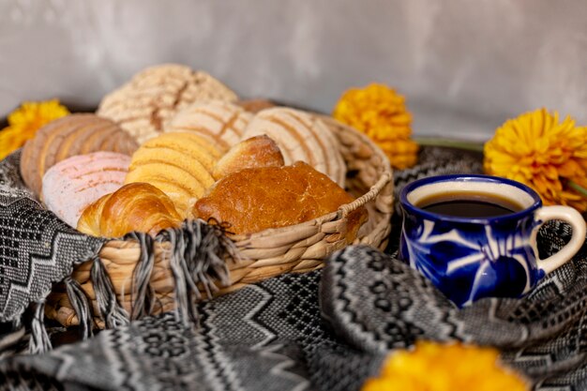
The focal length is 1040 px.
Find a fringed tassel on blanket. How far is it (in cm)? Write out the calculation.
Pixel: (197, 263)
Opposite edges: (187, 325), (203, 221)
Size in the image = sqrt((203 - 187)^2 + (325 - 221)^2) = 105 px
Real size ≈ 7.1 cm
Distance from the camera = focal length * real size / size in the image = 1040 * 7.1 / 105 = 70.3 cm
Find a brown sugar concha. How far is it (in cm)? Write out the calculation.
Pixel: (160, 97)
Opposite edges: (100, 114), (218, 81)
Size in the image = sqrt((218 - 100)^2 + (114 - 81)^2) = 123 px
Real size ≈ 12.6 cm
Distance from the camera = focal length * real size / size in the image = 1040 * 12.6 / 123 = 106.5 cm
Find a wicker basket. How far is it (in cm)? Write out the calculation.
Pixel: (263, 243)
Opposite edges: (46, 313), (392, 189)
Size in the image = sqrt((392 - 46)^2 + (313 - 189)^2) = 368 px
Real size ≈ 26.3 cm
Distance from the camera = focal length * real size / size in the image = 1040 * 26.3 / 368 = 74.3 cm
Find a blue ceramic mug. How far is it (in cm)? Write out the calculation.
Pixel: (480, 234)
Opposite edges: (403, 223), (579, 248)
Size in the image = sqrt((579 - 403)^2 + (248 - 223)^2) = 178 px
Real size ≈ 12.0 cm
Distance from the camera = focal length * real size / size in the image = 1040 * 12.0 / 178 = 70.1 cm
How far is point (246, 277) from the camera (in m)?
0.74
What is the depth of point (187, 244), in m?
0.70
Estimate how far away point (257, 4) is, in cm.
127.5
